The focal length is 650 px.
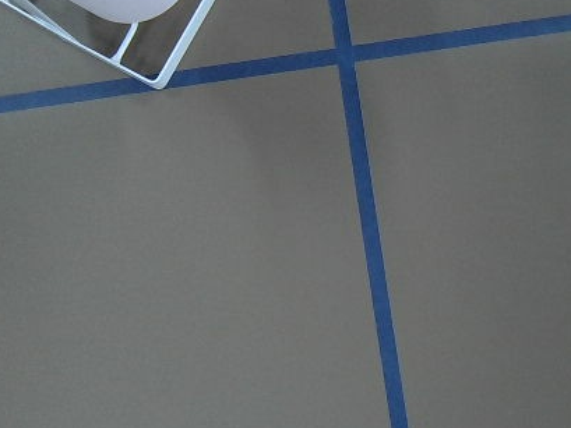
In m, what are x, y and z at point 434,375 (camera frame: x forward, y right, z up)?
(0.371, 0.087, -0.095)

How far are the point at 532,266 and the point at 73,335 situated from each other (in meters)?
0.27

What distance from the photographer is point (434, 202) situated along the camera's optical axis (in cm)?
37.8

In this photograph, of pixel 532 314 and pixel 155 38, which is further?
pixel 155 38

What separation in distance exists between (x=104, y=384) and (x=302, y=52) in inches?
8.96

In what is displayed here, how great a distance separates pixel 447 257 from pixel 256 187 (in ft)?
0.39

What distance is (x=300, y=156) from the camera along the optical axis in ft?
1.27

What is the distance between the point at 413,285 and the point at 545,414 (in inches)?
4.24

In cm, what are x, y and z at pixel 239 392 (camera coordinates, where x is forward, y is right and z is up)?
(37.9, -2.7, -10.4)

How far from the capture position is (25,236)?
396mm

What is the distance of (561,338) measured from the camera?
36.6cm

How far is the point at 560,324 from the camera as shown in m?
0.37

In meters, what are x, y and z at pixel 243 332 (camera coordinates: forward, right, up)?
(0.382, -0.024, -0.070)

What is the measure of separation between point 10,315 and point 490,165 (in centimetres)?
29.6

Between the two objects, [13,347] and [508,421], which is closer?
[508,421]

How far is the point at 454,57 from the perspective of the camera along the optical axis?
38.3 cm

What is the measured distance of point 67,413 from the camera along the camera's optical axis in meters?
0.39

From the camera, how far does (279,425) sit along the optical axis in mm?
376

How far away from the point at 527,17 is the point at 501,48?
24 millimetres

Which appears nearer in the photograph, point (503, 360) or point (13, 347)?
point (503, 360)

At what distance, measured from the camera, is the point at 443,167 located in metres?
0.38
